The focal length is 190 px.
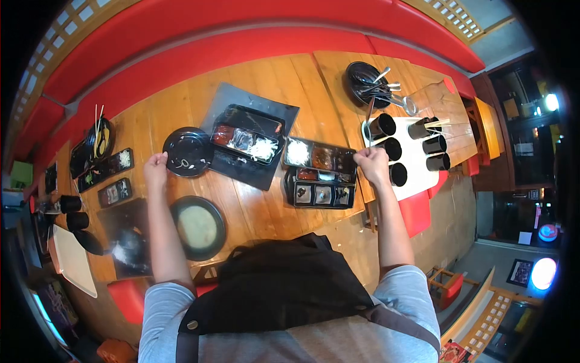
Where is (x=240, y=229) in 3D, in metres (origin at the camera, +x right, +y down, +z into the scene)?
(-0.127, 0.131, 0.507)

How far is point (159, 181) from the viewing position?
1.079 ft

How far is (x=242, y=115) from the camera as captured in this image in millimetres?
490

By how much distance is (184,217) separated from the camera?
1.407ft

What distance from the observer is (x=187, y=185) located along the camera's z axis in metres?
0.49

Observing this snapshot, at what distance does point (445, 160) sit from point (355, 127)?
0.42 meters

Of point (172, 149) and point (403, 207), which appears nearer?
point (172, 149)

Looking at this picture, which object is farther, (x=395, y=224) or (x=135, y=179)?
(x=135, y=179)

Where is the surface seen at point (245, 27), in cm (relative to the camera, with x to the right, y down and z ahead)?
(-20.8, -82.4, 70.1)

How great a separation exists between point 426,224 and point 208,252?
4.140 ft

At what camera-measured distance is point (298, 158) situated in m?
0.42

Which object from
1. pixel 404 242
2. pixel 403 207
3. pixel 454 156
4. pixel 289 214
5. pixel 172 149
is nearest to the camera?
pixel 404 242

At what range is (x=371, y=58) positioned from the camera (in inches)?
24.19

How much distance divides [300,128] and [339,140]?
0.419ft

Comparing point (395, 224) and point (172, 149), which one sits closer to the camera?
point (395, 224)

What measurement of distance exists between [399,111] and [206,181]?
2.531ft

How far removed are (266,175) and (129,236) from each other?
1.598ft

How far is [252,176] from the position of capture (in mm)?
479

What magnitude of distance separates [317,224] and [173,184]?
18.02 inches

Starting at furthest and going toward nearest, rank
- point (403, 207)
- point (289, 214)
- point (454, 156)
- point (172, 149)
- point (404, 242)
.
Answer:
point (403, 207), point (454, 156), point (289, 214), point (172, 149), point (404, 242)

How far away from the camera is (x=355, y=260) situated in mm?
1308

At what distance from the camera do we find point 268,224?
20.64 inches

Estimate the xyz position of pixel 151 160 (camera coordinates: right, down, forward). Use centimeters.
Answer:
(-31.6, -5.3, 35.3)
